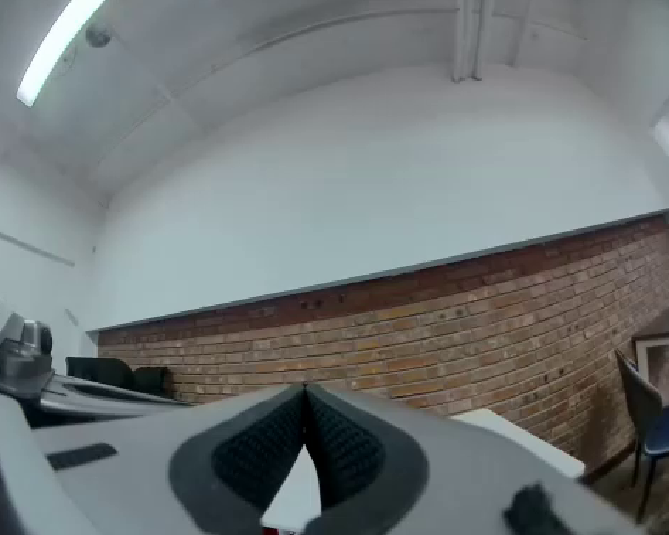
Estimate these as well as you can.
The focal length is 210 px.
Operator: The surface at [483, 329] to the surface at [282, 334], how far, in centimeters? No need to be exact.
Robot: ~98 cm.
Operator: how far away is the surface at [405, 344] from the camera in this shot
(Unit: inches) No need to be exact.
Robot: ~37 in.
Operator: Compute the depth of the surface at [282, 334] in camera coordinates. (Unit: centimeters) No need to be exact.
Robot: ~106 cm.
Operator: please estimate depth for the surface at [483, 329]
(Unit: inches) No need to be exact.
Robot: ~35 in.
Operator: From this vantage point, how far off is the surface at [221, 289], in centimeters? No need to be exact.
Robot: ~106 cm.
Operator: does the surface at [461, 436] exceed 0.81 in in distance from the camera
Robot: Yes.
